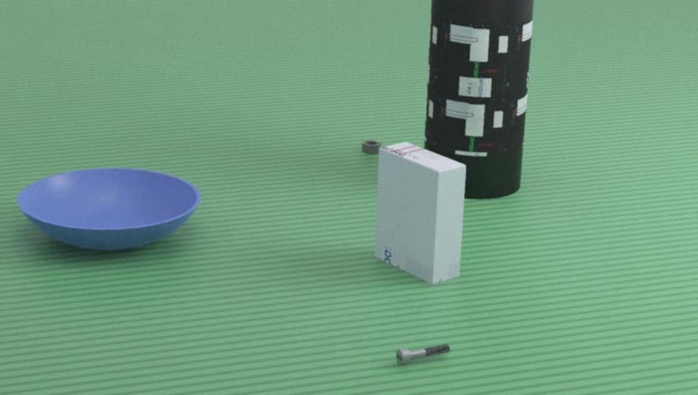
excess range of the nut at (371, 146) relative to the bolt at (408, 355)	0.43 metres
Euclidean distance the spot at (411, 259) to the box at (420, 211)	0.04 metres
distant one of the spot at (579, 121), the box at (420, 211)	The spot at (579, 121)
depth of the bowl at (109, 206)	1.35 metres
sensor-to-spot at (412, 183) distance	1.23 metres
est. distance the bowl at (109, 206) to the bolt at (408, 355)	0.36 metres
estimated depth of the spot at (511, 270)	1.27 metres
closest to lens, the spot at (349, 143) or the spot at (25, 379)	The spot at (25, 379)
